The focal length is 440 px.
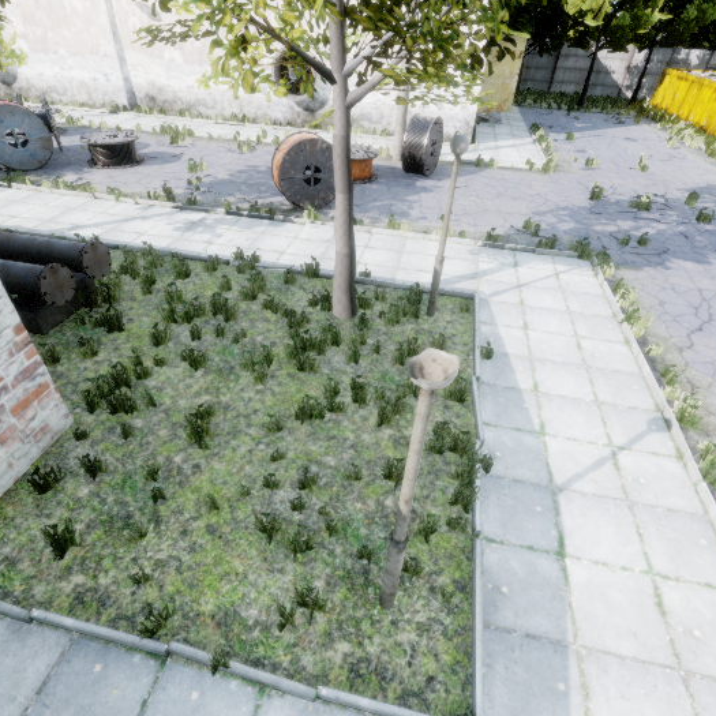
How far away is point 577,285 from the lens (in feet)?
35.2

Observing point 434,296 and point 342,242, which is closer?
point 342,242

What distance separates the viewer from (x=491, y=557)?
16.9 ft

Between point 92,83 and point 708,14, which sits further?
point 708,14

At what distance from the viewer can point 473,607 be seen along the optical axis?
4603mm

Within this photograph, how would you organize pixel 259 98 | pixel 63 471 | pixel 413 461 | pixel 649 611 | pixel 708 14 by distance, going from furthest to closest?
pixel 708 14 → pixel 259 98 → pixel 63 471 → pixel 649 611 → pixel 413 461

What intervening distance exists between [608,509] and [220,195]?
554 inches

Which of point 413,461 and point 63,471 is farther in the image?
point 63,471

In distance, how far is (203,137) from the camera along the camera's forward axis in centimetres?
2101

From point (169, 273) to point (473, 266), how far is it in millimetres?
7496

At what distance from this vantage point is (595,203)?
51.0 feet

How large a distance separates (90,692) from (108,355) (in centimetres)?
537

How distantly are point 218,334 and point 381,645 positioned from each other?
5.96 m

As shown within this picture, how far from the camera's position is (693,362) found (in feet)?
27.7

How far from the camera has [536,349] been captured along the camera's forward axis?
8.54 metres

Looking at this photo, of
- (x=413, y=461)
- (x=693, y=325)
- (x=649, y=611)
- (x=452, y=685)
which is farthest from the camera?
(x=693, y=325)

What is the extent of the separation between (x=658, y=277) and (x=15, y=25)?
32.4m

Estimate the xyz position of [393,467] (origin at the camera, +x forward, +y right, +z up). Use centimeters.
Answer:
(615, 50, -155)

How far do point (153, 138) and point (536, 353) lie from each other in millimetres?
20293

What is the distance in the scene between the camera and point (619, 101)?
35.1 m

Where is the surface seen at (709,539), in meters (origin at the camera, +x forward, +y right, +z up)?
(5.47, 4.44, -2.30)

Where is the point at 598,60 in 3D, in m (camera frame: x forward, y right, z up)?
(37.23, 20.15, 24.93)

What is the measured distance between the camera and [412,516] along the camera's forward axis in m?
5.55
